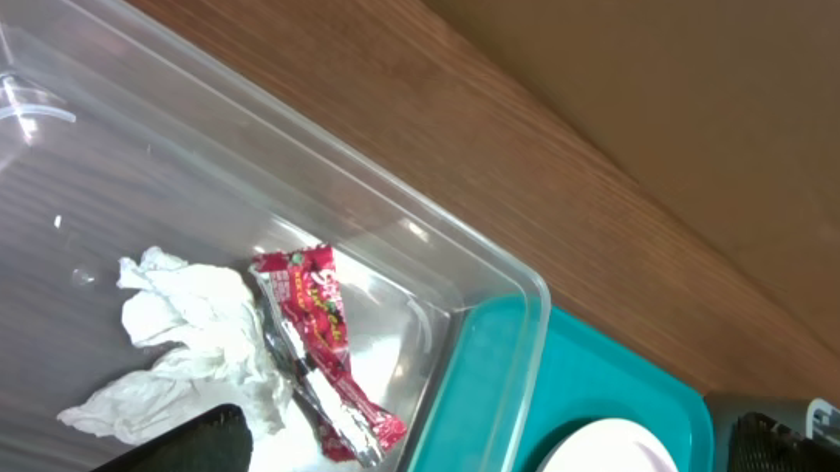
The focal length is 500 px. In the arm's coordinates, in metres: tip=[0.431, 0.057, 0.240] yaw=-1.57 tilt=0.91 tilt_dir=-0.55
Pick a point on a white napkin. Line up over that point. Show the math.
White napkin: at (189, 308)
Going straight down, the gripper lands at: (260, 408)
Offset right in the picture ≈ -0.043 m
Offset up in the picture ≈ 0.051 m
Picture right, in the arm's axes = (cos(yaw), sin(yaw)) = (cos(-1.57), sin(-1.57)) = (0.001, -1.000)
Picture up, in the arm's axes = (-sin(yaw), cos(yaw)) = (1.000, 0.001)
Move = offset right × picture right + offset up × picture up = -0.043 × (0.001, -1.000) + 0.051 × (1.000, 0.001) = (0.051, 0.043) m
Target = tip + move = (0.431, 0.057) + (0.051, 0.043) = (0.482, 0.100) m
Length of the move = √(0.051² + 0.043²) = 0.067 m
Already lined up (within 0.02 m)? 0.067 ≥ 0.02, so no
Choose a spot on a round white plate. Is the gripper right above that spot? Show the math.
Round white plate: at (608, 461)
Going straight down, the gripper lands at: (260, 408)
Offset right in the picture ≈ 0.280 m
Offset up in the picture ≈ -0.042 m
Picture right, in the arm's axes = (cos(yaw), sin(yaw)) = (cos(-1.57), sin(-1.57)) = (0.001, -1.000)
Picture up, in the arm's axes = (-sin(yaw), cos(yaw)) = (1.000, 0.001)
Move = offset right × picture right + offset up × picture up = 0.280 × (0.001, -1.000) + (-0.042) × (1.000, 0.001) = (-0.042, -0.280) m
Target = tip + move = (0.431, 0.057) + (-0.042, -0.280) = (0.389, -0.223) m
Length of the move = √((-0.042)² + (-0.280)²) = 0.283 m
Lined up (within 0.02 m)? 0.283 ≥ 0.02, so no
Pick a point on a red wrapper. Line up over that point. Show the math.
Red wrapper: at (299, 270)
Going straight down, the gripper lands at: (260, 408)
Offset right in the picture ≈ 0.009 m
Offset up in the picture ≈ 0.078 m
Picture right, in the arm's axes = (cos(yaw), sin(yaw)) = (cos(-1.57), sin(-1.57)) = (0.001, -1.000)
Picture up, in the arm's axes = (-sin(yaw), cos(yaw)) = (1.000, 0.001)
Move = offset right × picture right + offset up × picture up = 0.009 × (0.001, -1.000) + 0.078 × (1.000, 0.001) = (0.078, -0.009) m
Target = tip + move = (0.431, 0.057) + (0.078, -0.009) = (0.509, 0.048) m
Length of the move = √(0.078² + (-0.009)²) = 0.079 m
Already lined up (within 0.02 m)? 0.079 ≥ 0.02, so no
